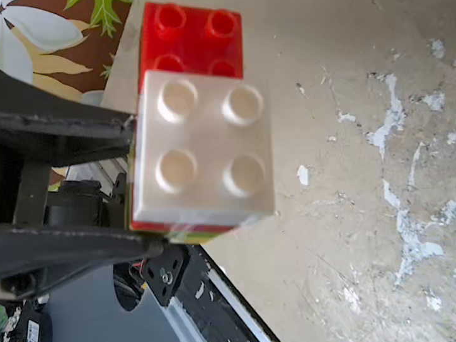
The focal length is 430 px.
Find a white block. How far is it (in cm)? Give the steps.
Location: (205, 169)
Opposite edges: (136, 147), (270, 153)
Size in the image = sqrt((270 - 136)^2 + (153 - 147)^2) = 134 px
Real size ≈ 3.2 cm
Depth = focal length * real size / size in the image = 430 * 3.2 / 134 = 10.3 cm
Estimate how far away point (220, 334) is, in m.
0.425
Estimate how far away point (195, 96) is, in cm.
10.1
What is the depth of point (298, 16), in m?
0.408
